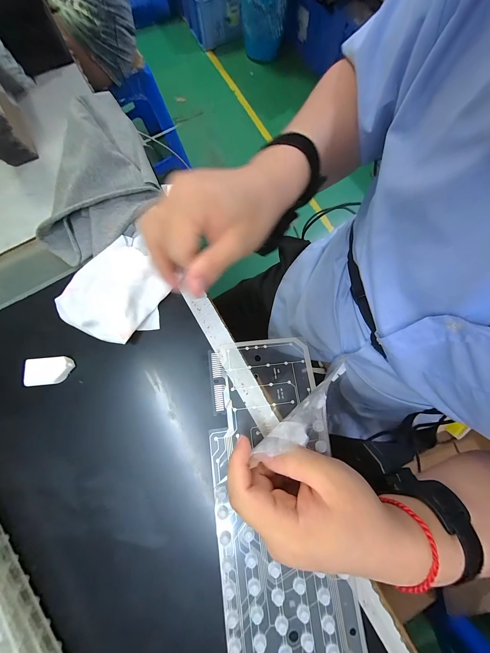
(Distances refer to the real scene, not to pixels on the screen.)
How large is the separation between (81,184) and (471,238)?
13.99 inches

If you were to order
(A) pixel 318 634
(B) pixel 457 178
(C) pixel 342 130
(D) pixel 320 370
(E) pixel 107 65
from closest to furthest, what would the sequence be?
(B) pixel 457 178 → (A) pixel 318 634 → (C) pixel 342 130 → (D) pixel 320 370 → (E) pixel 107 65

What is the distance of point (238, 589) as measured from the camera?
20.2 centimetres

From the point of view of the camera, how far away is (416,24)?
0.544 feet

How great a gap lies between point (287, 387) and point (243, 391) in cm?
4.4

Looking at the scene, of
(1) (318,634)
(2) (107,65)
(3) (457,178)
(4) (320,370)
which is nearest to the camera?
(3) (457,178)

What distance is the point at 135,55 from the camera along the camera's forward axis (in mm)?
802

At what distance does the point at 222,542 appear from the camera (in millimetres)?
203

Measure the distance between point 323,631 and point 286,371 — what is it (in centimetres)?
21.3

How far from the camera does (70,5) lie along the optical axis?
2.124 feet

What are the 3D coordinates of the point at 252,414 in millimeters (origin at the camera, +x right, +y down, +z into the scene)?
(7, 84, 229)

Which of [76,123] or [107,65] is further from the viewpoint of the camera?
[107,65]

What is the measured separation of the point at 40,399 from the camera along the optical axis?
0.235m

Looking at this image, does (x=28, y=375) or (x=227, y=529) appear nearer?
(x=227, y=529)

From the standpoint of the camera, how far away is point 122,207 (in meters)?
0.263

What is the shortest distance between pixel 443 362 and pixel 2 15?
22.52 inches

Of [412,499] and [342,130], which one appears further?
[342,130]

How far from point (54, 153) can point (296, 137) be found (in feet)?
0.945

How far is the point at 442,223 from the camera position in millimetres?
176

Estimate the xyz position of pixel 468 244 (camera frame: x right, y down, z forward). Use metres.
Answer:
(0.156, -0.057, 0.167)

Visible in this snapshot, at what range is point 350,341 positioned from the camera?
31.3 centimetres

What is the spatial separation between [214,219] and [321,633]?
341 mm

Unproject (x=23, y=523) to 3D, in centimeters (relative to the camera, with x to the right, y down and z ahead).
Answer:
(-19.9, 17.7, 21.5)
